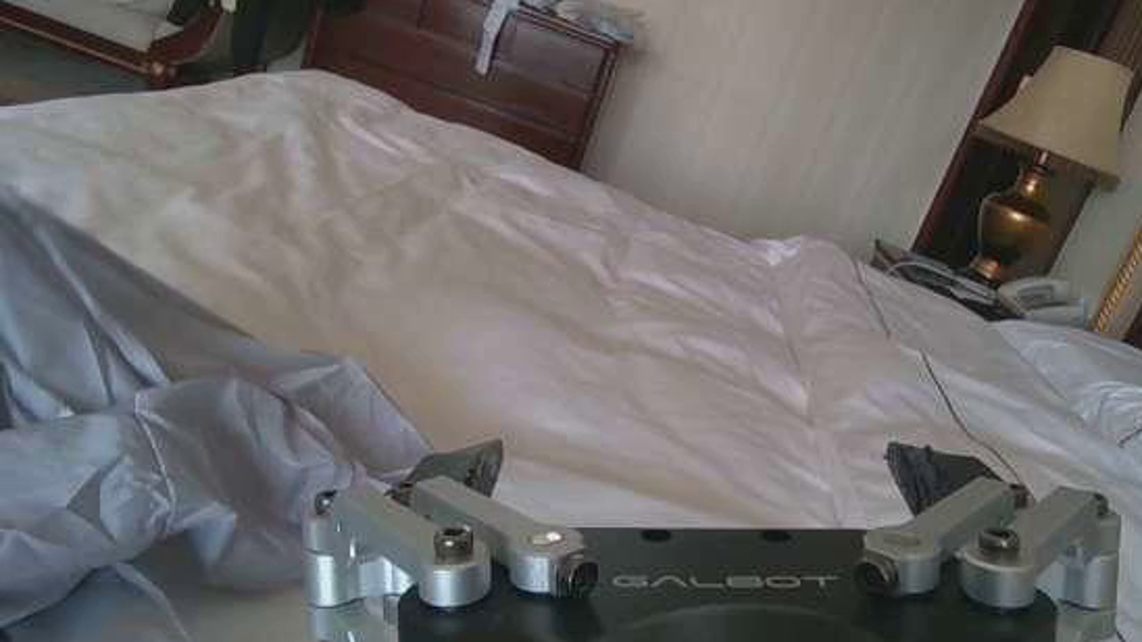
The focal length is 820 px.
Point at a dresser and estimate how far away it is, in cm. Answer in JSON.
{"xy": [409, 44], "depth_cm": 318.1}
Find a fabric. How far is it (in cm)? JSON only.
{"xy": [669, 369], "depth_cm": 90.8}
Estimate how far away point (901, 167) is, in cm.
377.3
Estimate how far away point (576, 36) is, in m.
3.158
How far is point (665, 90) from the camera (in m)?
3.693
